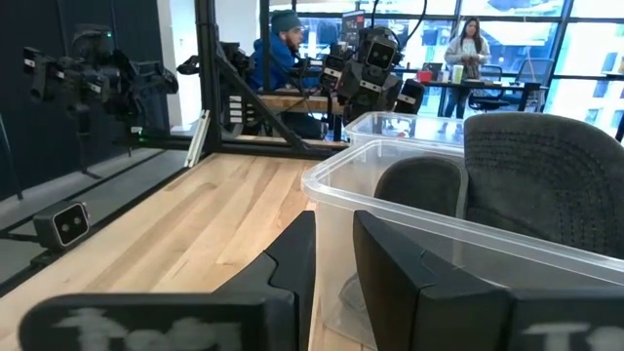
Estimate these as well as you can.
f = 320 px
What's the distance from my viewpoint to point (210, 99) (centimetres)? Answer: 74.8 centimetres.
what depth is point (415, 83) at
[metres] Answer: 0.570 metres.
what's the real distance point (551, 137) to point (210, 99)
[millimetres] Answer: 691 millimetres.
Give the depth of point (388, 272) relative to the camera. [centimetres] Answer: 7.3 centimetres.
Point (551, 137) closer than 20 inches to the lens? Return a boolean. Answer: True
